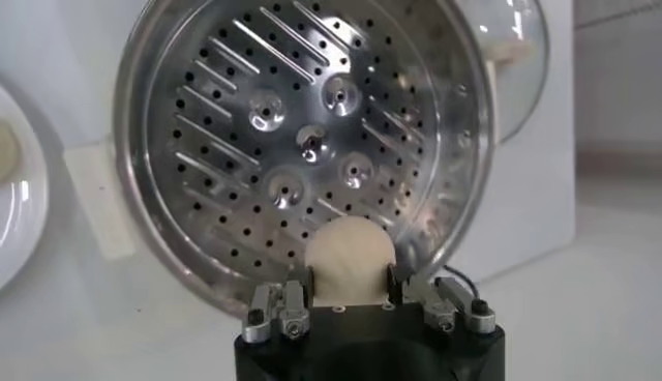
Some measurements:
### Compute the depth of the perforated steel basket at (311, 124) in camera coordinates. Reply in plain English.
Depth: 31.4 cm.

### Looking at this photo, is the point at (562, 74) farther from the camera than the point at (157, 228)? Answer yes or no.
yes

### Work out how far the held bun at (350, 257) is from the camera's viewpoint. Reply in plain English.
Around 21.4 cm.

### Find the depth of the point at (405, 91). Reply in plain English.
33.3 cm.

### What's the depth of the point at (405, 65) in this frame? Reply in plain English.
That's 32.6 cm.

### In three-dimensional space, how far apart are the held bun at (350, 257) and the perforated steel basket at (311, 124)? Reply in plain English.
Approximately 14.6 cm.

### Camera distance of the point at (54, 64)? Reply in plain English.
36.5 cm, roughly.

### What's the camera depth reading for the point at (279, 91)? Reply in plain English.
The depth is 30.1 cm.

